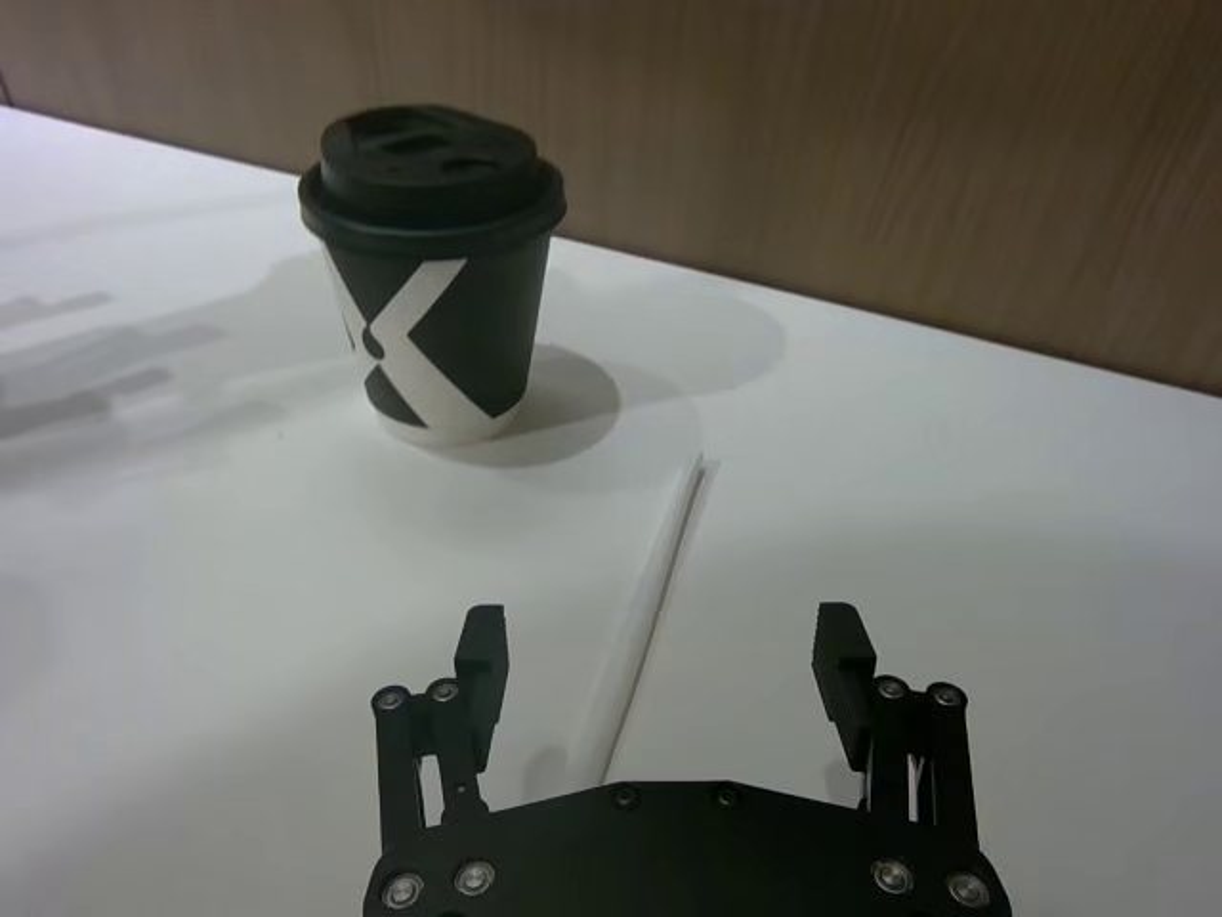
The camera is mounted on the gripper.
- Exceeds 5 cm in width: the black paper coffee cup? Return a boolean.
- true
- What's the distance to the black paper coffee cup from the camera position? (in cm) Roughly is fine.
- Its depth is about 23 cm.
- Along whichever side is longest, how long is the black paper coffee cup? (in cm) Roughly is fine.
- I make the black paper coffee cup about 12 cm.
